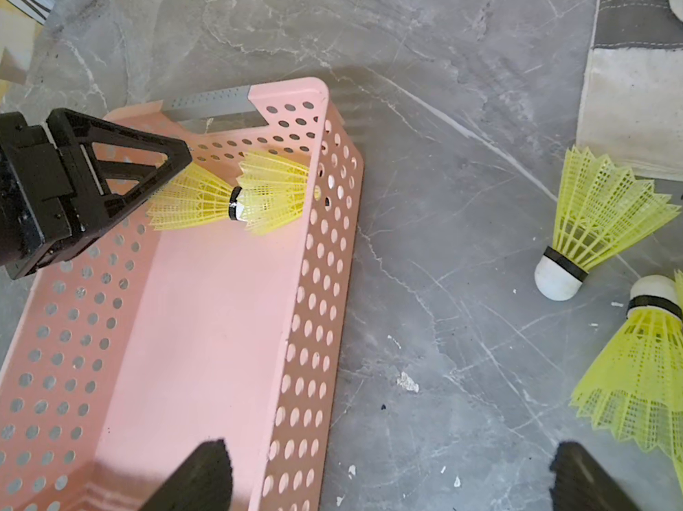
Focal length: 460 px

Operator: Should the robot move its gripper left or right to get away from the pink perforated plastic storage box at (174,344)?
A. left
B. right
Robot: B. right
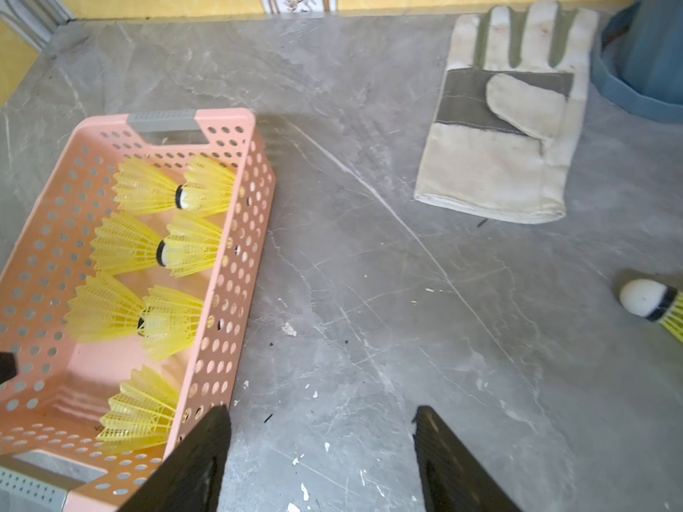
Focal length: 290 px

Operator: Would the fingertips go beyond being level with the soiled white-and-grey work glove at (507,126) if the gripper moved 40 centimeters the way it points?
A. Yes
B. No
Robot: A. Yes
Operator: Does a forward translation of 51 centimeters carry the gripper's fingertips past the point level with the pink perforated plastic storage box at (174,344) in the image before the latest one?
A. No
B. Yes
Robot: B. Yes
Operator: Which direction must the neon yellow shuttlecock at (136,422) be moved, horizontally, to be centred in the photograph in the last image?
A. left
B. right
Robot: B. right
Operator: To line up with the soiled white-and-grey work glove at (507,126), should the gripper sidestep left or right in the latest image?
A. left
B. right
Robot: B. right
